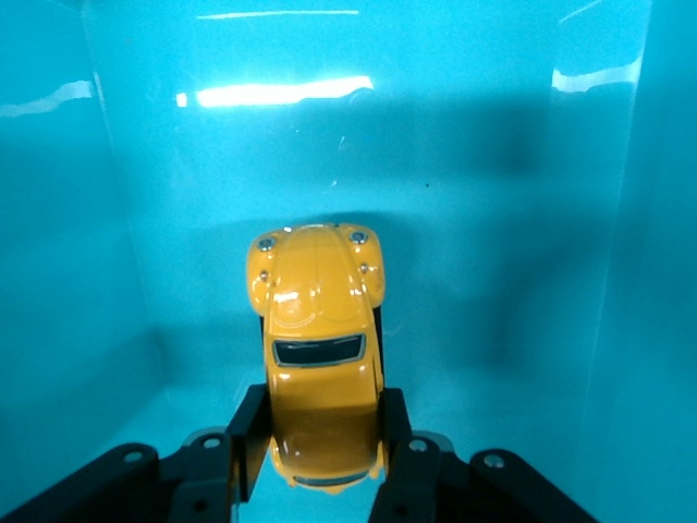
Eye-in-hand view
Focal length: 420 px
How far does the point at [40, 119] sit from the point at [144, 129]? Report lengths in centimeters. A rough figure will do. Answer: 4 cm
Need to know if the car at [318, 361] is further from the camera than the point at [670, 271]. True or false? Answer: false
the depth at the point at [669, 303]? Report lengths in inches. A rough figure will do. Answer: 6 in
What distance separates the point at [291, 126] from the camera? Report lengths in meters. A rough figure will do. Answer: 0.18 m
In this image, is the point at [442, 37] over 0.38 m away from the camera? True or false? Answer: false
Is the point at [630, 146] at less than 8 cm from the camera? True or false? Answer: false
